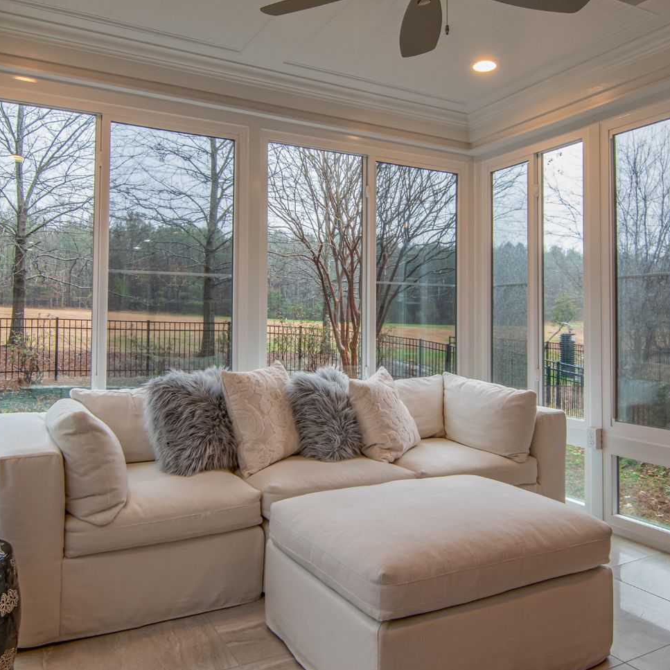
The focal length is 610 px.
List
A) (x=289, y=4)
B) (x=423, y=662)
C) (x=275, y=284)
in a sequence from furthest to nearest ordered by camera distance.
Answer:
(x=275, y=284) → (x=289, y=4) → (x=423, y=662)

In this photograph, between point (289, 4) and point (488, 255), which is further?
point (488, 255)

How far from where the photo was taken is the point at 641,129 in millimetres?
3362

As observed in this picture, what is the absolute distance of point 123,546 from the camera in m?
2.33

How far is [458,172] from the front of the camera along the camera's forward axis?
454cm

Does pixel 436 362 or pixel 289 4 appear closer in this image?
pixel 289 4

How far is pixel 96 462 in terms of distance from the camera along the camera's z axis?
2.30m

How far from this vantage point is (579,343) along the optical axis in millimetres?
3702

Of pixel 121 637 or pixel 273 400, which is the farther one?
pixel 273 400

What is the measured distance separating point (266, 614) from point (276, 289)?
2.01 meters

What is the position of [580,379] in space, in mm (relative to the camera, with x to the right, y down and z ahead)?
(1497, 271, 3691)

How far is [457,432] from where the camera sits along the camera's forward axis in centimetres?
361

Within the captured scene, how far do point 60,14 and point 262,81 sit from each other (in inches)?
43.7

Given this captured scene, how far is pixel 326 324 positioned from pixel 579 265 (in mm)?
1618

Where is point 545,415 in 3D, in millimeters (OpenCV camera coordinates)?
(1173, 448, 3367)

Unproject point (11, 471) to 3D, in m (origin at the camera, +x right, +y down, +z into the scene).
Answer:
(-1.13, 0.48, 2.14)

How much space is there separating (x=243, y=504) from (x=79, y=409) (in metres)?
0.78

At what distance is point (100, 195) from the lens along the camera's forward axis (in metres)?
3.34

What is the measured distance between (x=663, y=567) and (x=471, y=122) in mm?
3082

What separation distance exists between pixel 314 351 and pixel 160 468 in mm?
1436

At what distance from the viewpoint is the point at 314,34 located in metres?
3.12

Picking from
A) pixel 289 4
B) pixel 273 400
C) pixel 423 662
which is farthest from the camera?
pixel 273 400

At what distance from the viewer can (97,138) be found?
132 inches
